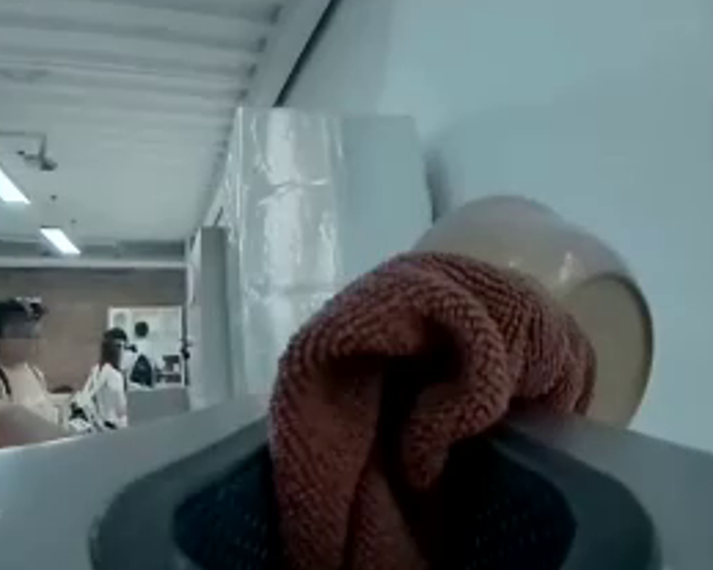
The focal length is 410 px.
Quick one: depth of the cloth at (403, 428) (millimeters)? 90 millimeters.
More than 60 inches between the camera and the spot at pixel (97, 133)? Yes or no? Yes.
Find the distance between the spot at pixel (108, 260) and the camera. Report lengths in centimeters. 541.8 centimeters.
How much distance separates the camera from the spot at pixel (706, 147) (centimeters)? 38.2 centimeters.
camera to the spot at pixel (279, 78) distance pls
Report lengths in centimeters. 182.2 centimeters.
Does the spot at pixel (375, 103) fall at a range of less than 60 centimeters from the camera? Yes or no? No.
